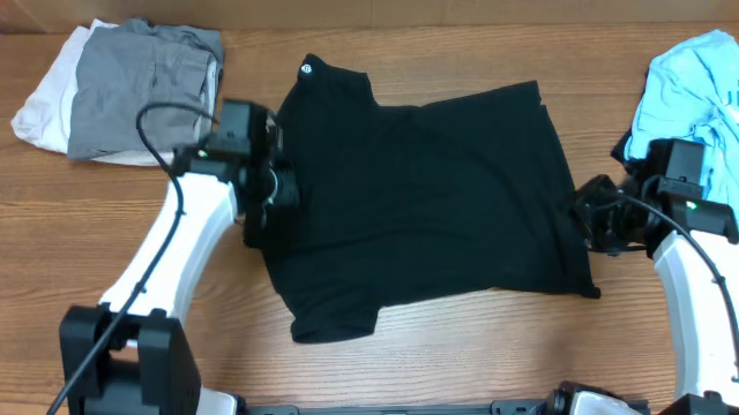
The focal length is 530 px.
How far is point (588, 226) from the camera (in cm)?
70.6
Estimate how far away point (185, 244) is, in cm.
48.7
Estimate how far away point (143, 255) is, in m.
0.476
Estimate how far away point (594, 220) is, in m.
0.701
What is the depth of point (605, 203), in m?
0.690
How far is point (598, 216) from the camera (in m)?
0.692
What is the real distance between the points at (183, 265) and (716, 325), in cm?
46.8
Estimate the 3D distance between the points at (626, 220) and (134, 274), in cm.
55.1
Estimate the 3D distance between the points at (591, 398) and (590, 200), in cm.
25.2
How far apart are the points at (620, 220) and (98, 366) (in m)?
0.594
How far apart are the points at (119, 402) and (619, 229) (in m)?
0.580
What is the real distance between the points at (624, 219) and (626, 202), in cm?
2.7
